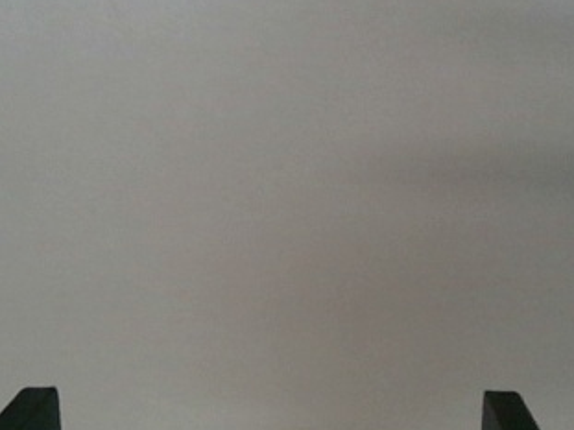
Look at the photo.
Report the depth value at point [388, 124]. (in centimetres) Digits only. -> 51.6
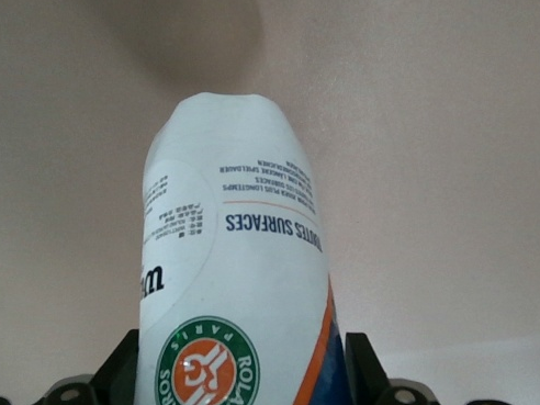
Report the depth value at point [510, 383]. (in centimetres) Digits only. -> 52.4
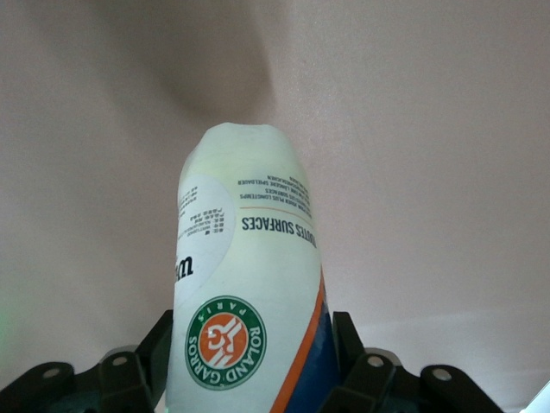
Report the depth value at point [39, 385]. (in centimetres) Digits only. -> 9.6
